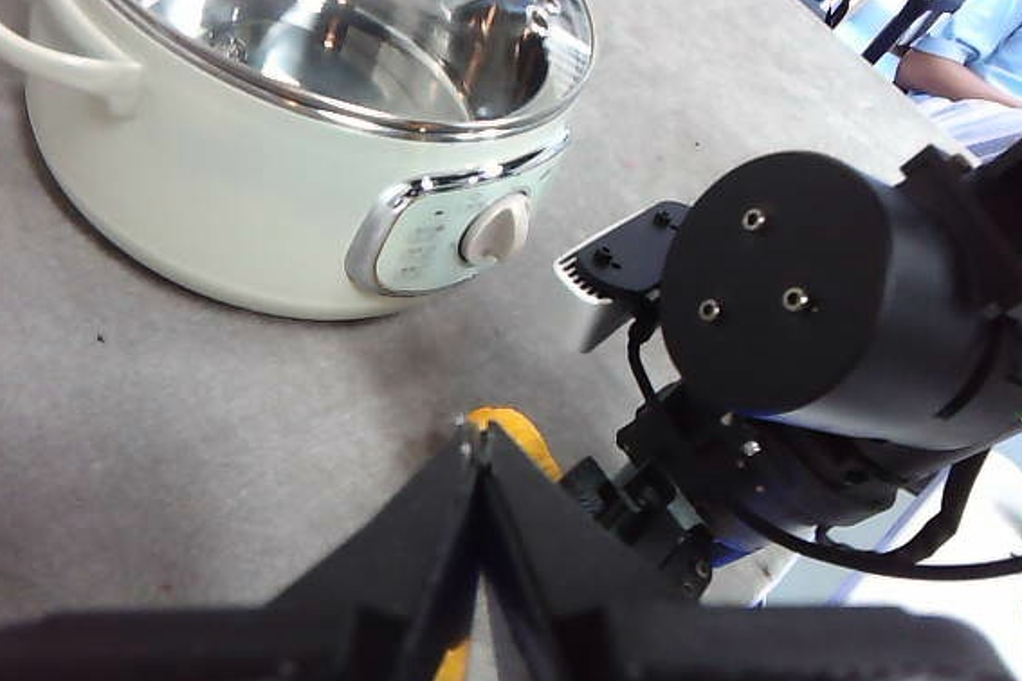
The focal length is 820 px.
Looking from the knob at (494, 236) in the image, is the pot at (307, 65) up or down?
Up
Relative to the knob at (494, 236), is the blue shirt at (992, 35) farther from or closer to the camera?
Farther
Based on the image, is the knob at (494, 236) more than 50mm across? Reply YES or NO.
NO
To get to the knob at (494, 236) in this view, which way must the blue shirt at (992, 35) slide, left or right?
Left
